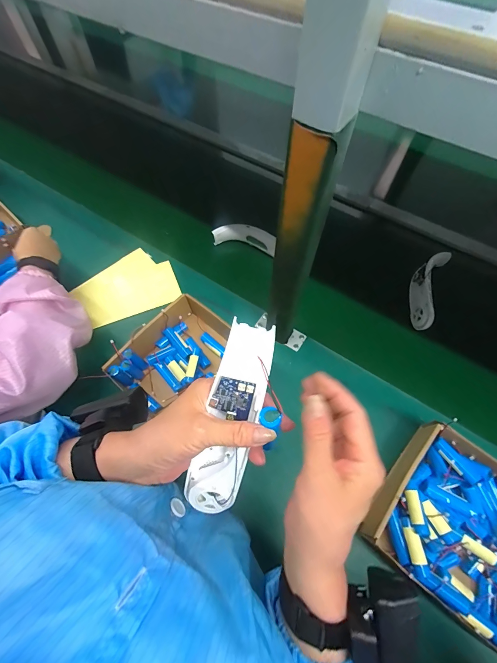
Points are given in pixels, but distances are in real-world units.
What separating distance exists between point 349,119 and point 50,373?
17.52 inches

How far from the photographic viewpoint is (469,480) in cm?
40.8

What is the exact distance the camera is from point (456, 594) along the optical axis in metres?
0.353

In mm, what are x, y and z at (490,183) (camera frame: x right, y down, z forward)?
(639, -390, 776)

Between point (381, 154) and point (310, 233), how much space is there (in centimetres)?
132.5

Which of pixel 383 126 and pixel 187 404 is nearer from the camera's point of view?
pixel 187 404

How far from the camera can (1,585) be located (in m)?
0.148

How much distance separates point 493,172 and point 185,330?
2.874 feet

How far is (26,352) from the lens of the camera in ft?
1.256

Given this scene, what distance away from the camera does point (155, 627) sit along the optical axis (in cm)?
16.5

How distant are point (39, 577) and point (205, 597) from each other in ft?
0.330

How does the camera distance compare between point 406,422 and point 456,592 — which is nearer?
point 456,592

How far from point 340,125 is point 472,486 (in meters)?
0.476

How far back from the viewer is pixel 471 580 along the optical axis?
15.04 inches

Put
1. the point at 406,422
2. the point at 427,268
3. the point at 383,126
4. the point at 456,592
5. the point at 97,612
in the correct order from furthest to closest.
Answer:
the point at 383,126 > the point at 427,268 > the point at 406,422 > the point at 456,592 > the point at 97,612

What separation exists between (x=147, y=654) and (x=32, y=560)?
0.260 ft

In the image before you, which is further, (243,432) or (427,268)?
(427,268)

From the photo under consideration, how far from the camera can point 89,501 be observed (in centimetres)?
20.3

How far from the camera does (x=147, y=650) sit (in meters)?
0.155

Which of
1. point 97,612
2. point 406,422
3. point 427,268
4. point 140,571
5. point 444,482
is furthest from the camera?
point 427,268

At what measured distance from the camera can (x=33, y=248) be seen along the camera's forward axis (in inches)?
22.52

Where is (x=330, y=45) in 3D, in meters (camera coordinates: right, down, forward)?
(0.049, -0.169, 0.174)

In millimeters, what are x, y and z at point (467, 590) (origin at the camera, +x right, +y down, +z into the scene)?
(279, 329, 374)
